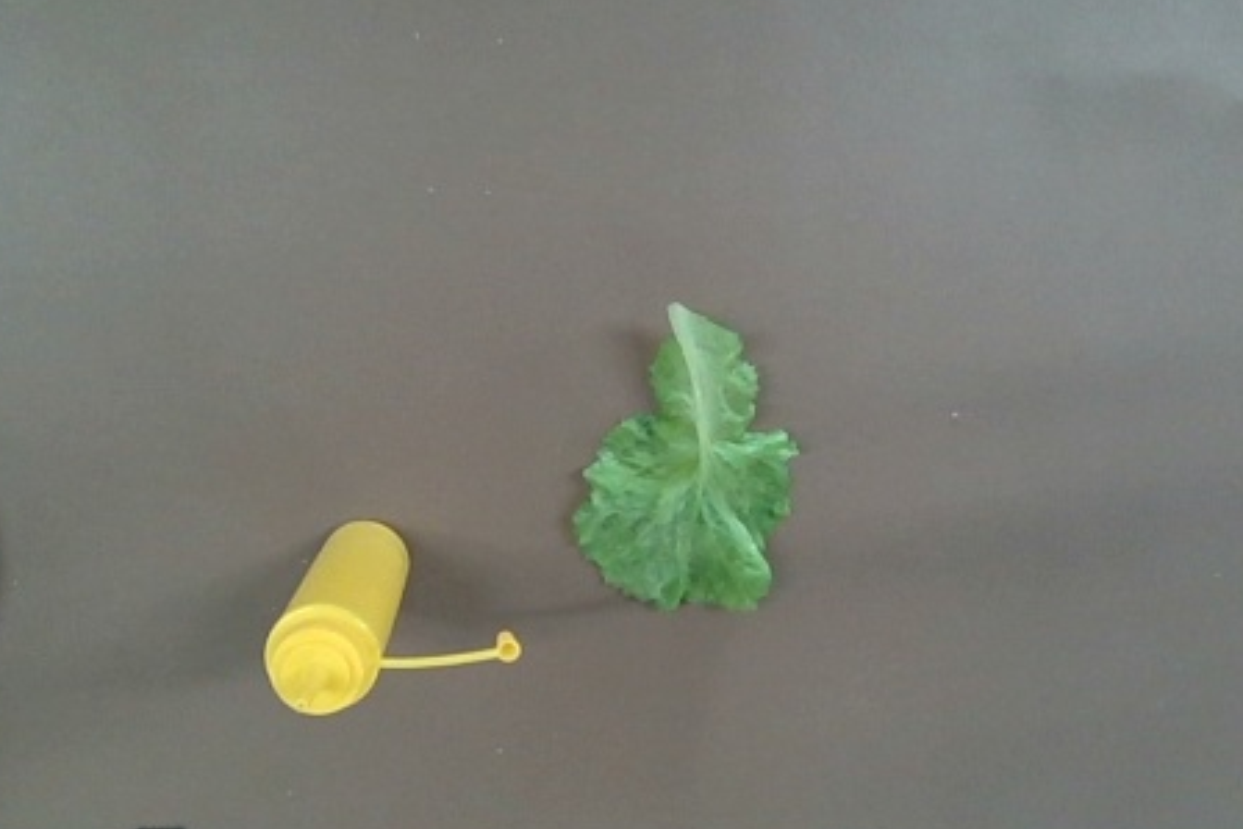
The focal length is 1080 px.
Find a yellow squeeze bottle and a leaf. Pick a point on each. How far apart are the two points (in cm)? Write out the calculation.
Yellow squeeze bottle: pixel (331, 639), depth ≈ 41.7 cm
Leaf: pixel (686, 500), depth ≈ 57.1 cm
Difference in the image plane ≈ 16.0 cm
Depth difference = 57.1 - 41.7 = 15.4 cm
Total distance = sqrt(difference in the image plane^2 + depth difference^2) = sqrt(16.0^2 + 15.4^2) = 22.2 cm
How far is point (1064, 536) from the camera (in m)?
0.610
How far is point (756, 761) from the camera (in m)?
0.628
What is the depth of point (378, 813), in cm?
61.7
